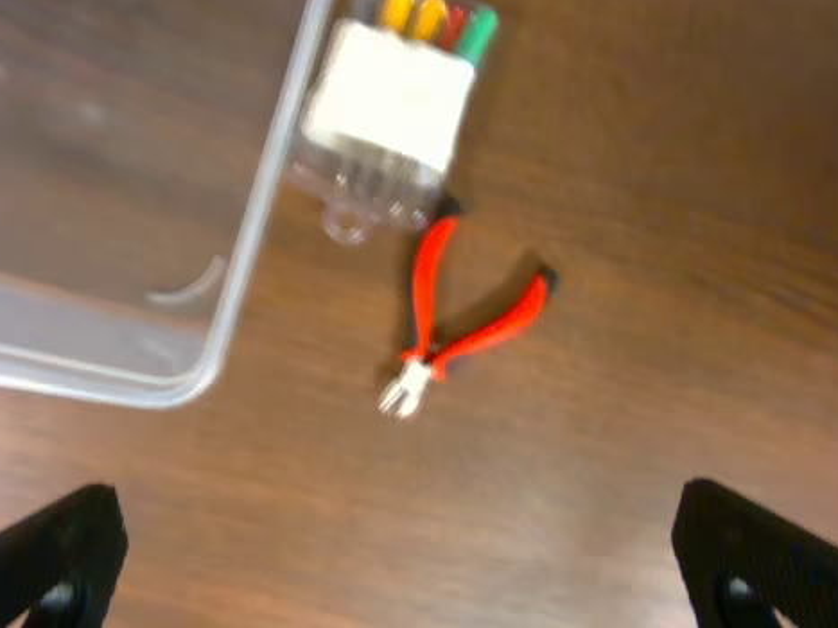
### How far is the red handle at column 515, row 322 from the end effector fingertips?
(A) 0.358 m
(B) 0.218 m
(C) 0.133 m
(D) 0.081 m
(B) 0.218 m

### How much more must the gripper move forward for its fingers to be level with the pliers at column 427, row 359?
(A) 0.187 m
(B) 0.317 m
(C) 0.909 m
(D) 0.537 m
(A) 0.187 m

### how far left right up down to get on the container at column 65, row 113
(A) left by 0.153 m; down by 0.035 m
(B) left by 0.153 m; up by 0.035 m
(C) right by 0.153 m; up by 0.035 m
(D) right by 0.153 m; down by 0.035 m
(B) left by 0.153 m; up by 0.035 m

### Is the pliers at column 427, row 359 leftwards compared to the claw?
(A) No
(B) Yes
(A) No

### How far does the hand have to reach forward to get level with the container at column 65, row 113?
(A) 0.203 m
(B) 0.107 m
(C) 0.384 m
(D) 0.056 m
(A) 0.203 m

